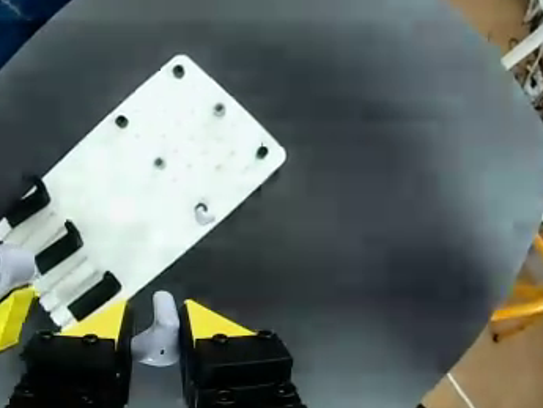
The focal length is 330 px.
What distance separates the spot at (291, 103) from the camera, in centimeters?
Approximately 34.0 cm

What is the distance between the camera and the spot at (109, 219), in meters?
Approximately 0.299 m

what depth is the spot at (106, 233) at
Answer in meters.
Approximately 0.298 m

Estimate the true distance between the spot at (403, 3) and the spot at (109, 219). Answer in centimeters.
Approximately 46.4 cm

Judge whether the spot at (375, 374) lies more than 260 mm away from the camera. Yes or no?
Yes

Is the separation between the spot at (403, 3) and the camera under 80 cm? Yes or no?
Yes

